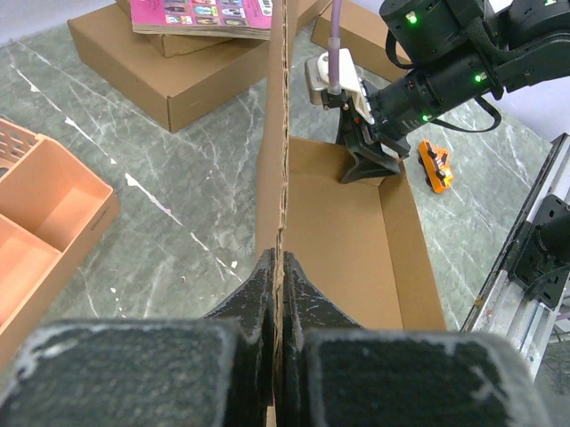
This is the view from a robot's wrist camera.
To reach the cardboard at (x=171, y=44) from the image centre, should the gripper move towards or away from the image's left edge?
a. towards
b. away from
a. towards
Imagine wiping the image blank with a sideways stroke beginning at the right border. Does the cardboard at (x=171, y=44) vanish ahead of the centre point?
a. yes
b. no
b. no
